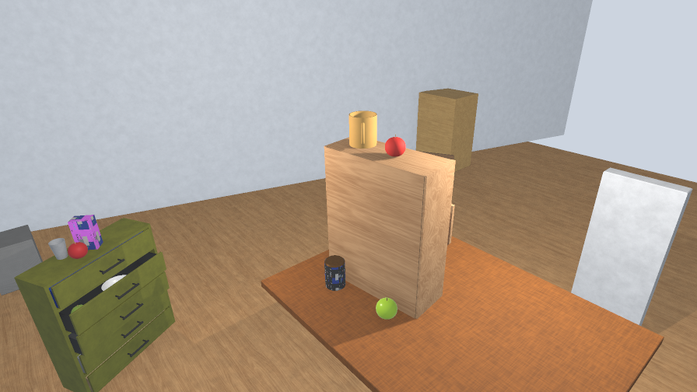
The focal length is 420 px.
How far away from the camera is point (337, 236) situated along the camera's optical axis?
149.9 centimetres

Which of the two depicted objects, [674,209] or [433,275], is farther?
[674,209]

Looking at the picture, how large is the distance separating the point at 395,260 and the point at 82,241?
5.243 feet

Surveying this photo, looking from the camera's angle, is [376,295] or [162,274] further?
[162,274]

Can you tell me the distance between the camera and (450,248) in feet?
5.705

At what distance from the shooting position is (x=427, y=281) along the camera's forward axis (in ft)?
4.397

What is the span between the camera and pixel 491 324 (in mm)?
1334

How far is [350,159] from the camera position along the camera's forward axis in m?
1.321

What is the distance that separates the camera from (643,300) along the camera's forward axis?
2.150 metres

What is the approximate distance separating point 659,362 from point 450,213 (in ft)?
5.817

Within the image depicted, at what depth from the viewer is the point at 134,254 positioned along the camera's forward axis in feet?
7.196

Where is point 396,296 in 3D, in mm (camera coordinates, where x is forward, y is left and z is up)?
(1392, -160, -338)

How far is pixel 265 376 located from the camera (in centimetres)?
219.0

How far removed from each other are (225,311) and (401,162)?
74.31 inches

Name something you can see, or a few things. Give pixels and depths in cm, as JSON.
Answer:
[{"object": "can", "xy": [334, 272], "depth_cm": 146.2}, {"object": "mug", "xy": [362, 129], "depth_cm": 129.8}]

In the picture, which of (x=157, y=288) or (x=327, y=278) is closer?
(x=327, y=278)

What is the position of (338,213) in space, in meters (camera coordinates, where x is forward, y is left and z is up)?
(1.451, 0.034, -0.061)

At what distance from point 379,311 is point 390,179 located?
0.437 metres
